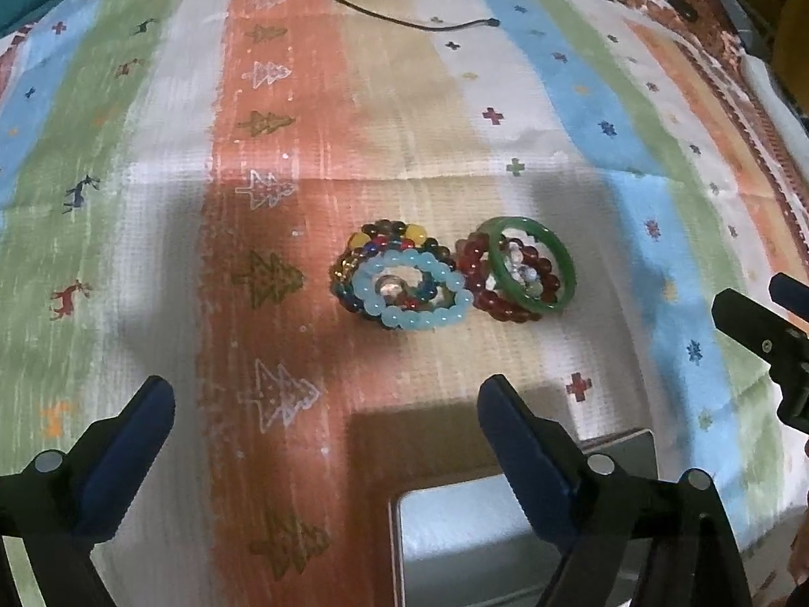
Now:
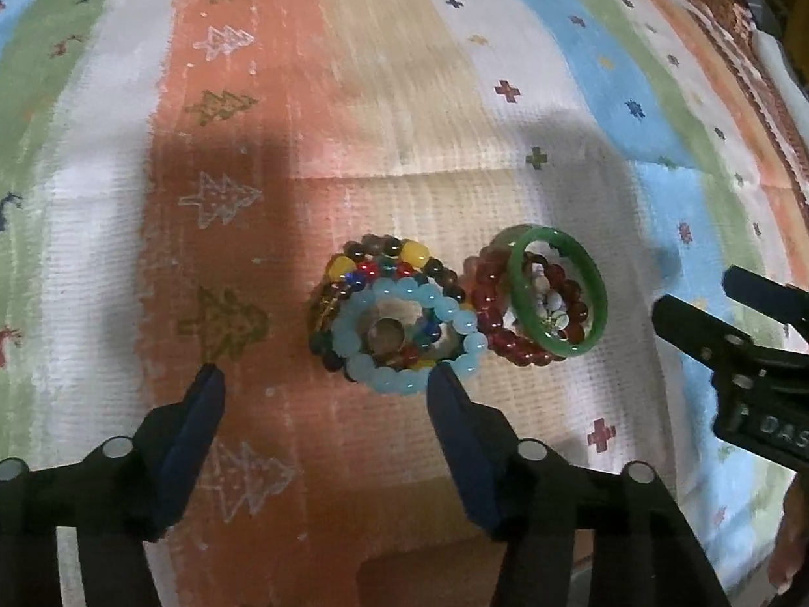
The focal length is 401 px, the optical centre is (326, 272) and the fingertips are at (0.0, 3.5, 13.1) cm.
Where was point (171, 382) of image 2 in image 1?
[225, 317]
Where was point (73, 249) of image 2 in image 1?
[144, 222]
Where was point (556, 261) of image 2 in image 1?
[531, 244]
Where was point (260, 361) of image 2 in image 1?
[296, 306]
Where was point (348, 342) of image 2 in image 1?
[364, 294]
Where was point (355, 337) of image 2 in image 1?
[370, 291]
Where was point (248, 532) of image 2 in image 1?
[280, 442]
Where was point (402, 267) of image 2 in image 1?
[406, 242]
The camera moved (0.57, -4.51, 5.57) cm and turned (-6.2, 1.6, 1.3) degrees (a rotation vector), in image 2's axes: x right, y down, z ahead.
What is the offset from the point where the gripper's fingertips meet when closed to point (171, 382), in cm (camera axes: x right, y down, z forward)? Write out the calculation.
Match in image 1: (225, 317)
Lens distortion: too large to triangulate
Estimated depth ≈ 16.6 cm
Right of the camera ≈ -7.0 cm
Down from the camera ≈ 4.9 cm
Offset = (right, down, depth) − fingertips = (-7.0, 4.9, 16.6) − (0.0, 3.5, 13.1) = (-7.0, 1.4, 3.5) cm
Between the fingers? no
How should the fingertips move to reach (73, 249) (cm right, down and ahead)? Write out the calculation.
Match in image 1: (144, 222)
Lens distortion: large, but it has little effect on this depth
With the camera's turn undone = (144, 222) rotated by (6.2, -1.6, -1.3) degrees = (125, 181)
Disparity in y = 181 − 249 = -68 px
Pixels from centre = 181 − 272 = -91 px
Depth = (focal length × move down − pixels from centre × move ahead) ÷ disparity = (401 × (-4.51) − (-91) × 5.57) ÷ (-68) = (-1808.51 − (-506.87)) ÷ (-68) = -1301.64 ÷ (-68) = 19.1 cm
Right of the camera ≈ -14.1 cm
Down from the camera ≈ -1.3 cm
Offset = (right, down, depth) − fingertips = (-14.1, -1.3, 19.1) − (0.0, 3.5, 13.1) = (-14.1, -4.8, 6.0) cm
Between the fingers? no
